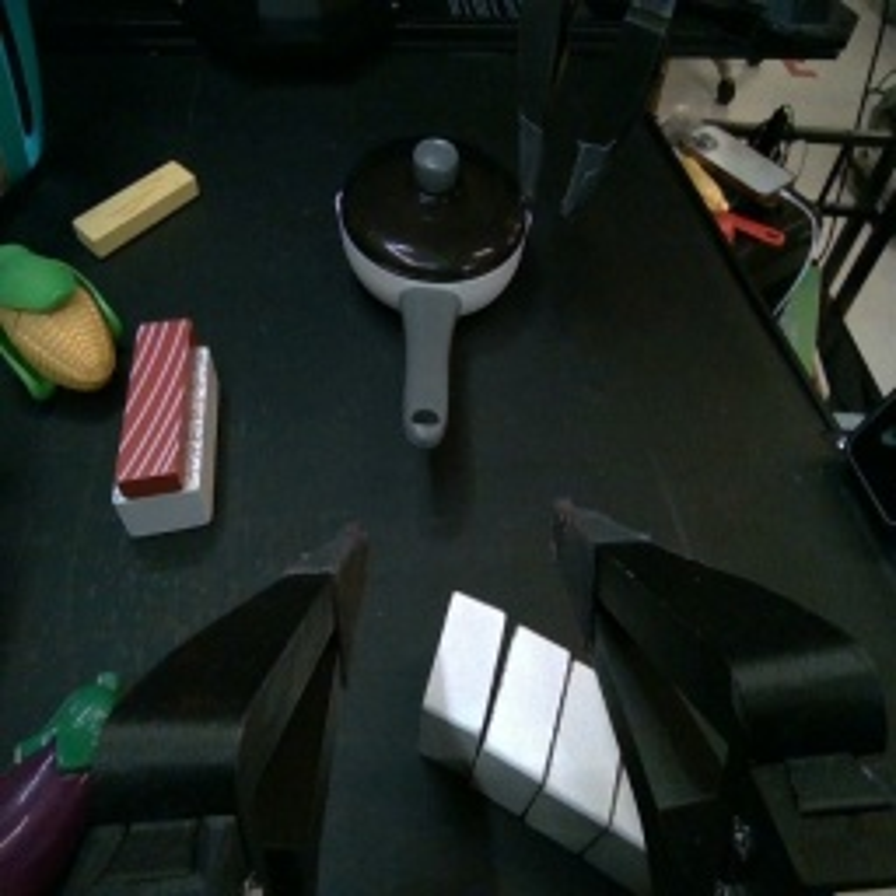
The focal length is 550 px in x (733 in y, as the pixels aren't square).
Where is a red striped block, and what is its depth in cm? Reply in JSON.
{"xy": [155, 411], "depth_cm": 23.5}
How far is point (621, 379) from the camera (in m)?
0.312
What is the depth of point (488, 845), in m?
0.196
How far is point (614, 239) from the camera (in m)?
0.374
